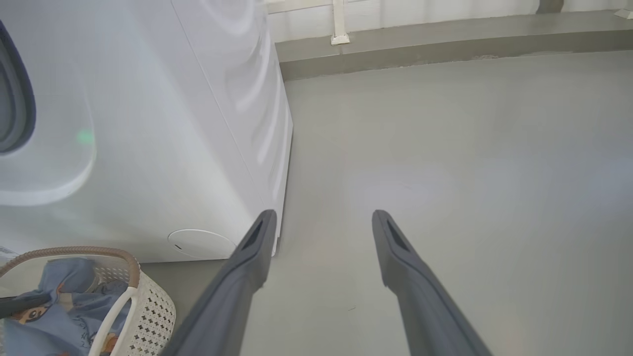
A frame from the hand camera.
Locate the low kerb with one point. x=445, y=34
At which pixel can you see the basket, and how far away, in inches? x=129, y=297, 11.1 inches
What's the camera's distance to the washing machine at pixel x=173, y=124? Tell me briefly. 8.5 inches or so.
